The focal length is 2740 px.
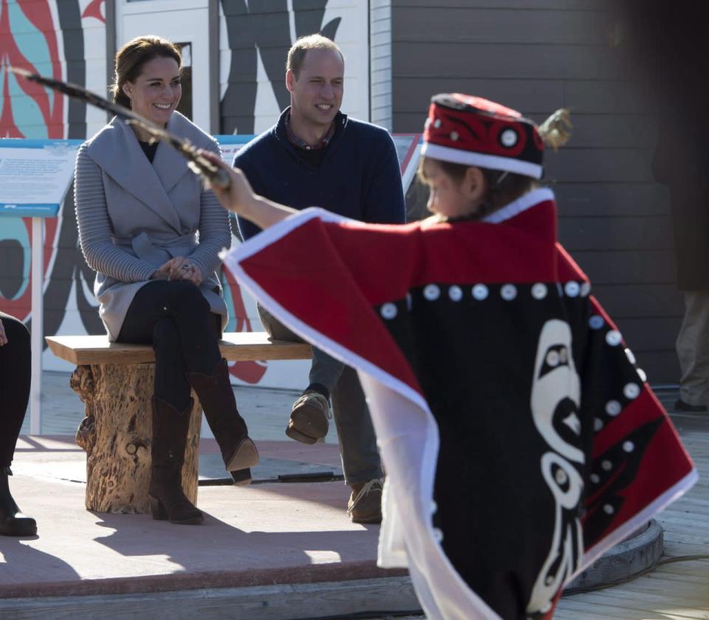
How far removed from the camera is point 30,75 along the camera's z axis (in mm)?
4215

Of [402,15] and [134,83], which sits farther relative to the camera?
[402,15]

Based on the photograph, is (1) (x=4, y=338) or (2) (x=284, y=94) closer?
(1) (x=4, y=338)

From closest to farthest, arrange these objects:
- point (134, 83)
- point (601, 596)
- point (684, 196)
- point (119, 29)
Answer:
point (601, 596)
point (134, 83)
point (684, 196)
point (119, 29)

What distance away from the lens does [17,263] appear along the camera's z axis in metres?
20.2

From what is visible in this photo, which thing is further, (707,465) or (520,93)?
(520,93)

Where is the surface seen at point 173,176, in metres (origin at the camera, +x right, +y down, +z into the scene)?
(-0.59, -0.44, 8.97)

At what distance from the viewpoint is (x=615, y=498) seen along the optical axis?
189 inches

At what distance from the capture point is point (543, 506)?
14.4 feet

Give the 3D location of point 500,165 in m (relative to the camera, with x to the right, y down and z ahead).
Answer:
(0.24, -0.23, 4.41)

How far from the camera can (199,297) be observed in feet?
27.5

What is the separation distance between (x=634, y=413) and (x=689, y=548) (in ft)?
13.7

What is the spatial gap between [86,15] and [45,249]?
1.80 meters

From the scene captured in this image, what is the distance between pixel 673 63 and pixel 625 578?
826 cm

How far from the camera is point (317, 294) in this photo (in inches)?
172

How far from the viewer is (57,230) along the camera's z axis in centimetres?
1962

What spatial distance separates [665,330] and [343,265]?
1237 centimetres

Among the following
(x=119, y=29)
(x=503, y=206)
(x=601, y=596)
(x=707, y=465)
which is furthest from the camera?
(x=119, y=29)

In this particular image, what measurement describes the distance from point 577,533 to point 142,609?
2.34 m

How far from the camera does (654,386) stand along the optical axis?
54.5 feet

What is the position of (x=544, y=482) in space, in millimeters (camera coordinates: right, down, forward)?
(305, 277, 4398)

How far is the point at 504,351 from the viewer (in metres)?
4.39

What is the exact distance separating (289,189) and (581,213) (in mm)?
7610
